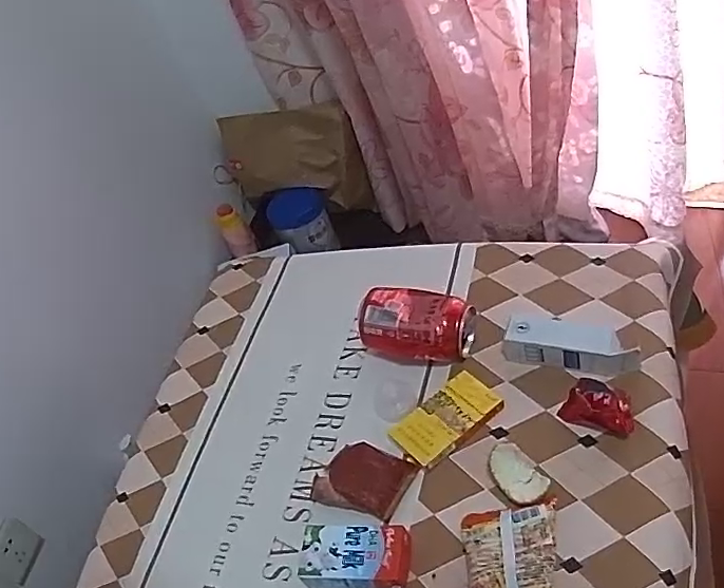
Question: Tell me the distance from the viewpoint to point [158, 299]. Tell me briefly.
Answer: 1231 millimeters or so.

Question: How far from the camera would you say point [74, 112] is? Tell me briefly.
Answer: Depth: 1030 millimeters.

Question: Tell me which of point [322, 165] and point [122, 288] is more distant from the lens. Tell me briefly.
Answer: It's point [322, 165].

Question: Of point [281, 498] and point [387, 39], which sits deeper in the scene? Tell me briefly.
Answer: I'd go with point [387, 39].

